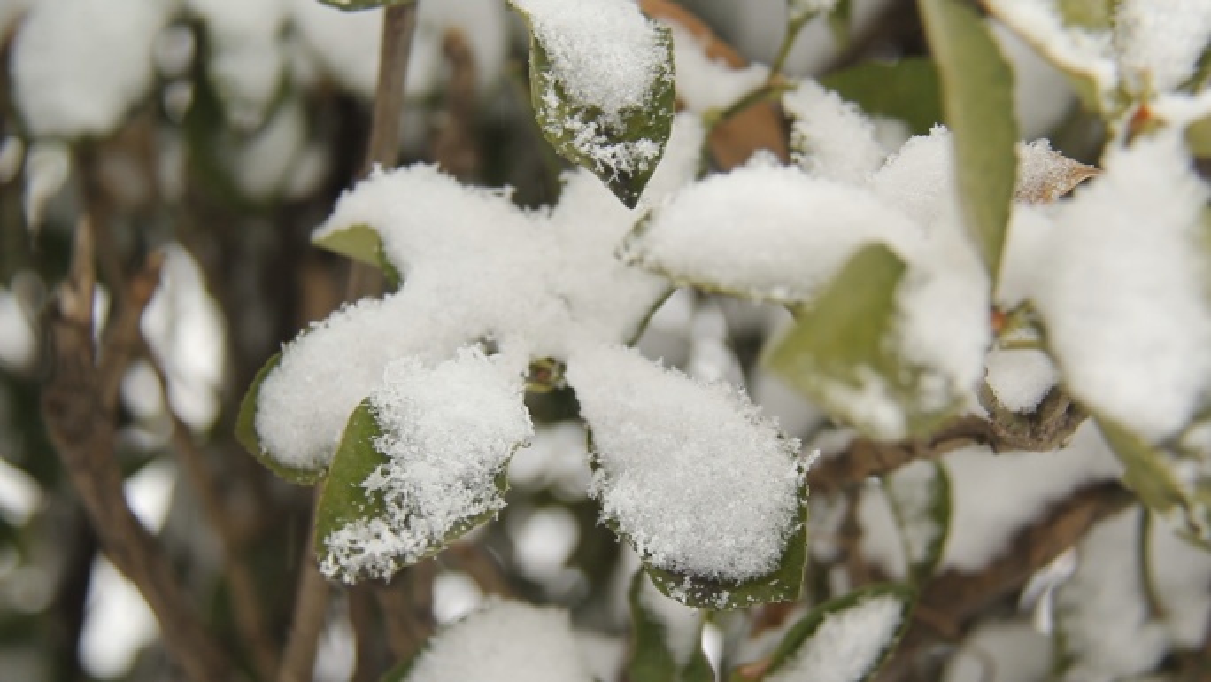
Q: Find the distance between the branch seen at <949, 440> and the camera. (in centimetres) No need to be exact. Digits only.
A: 32
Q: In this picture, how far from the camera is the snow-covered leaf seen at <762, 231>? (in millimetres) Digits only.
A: 246
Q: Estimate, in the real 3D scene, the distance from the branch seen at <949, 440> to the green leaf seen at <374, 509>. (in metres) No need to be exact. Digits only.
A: 0.10
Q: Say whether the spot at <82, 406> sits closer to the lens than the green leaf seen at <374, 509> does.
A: Nope.
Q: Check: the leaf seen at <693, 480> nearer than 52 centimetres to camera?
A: Yep.
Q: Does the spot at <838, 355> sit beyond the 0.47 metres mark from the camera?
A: Nope.
